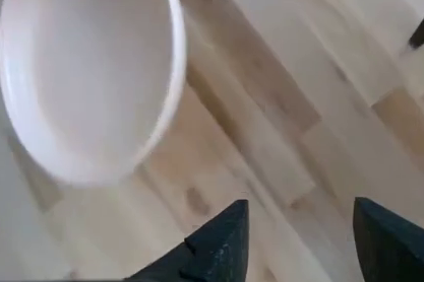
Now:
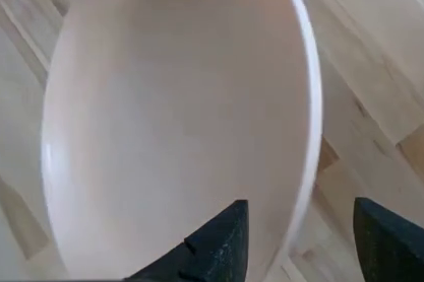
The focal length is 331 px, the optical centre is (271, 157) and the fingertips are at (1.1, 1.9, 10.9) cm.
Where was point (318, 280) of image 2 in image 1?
[305, 229]
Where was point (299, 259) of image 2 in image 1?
[288, 210]
